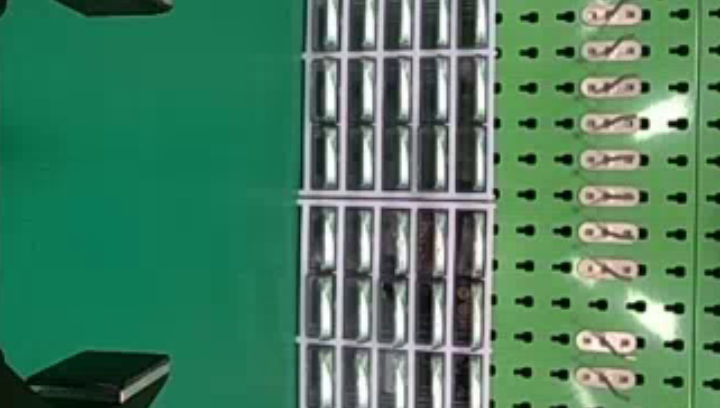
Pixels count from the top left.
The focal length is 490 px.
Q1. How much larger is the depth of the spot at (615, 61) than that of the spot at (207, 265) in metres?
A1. 0.200 m

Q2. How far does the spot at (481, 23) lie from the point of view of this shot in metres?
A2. 0.509 m

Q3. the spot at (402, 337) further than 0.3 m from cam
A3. yes

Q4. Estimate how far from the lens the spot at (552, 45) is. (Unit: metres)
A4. 0.642 m

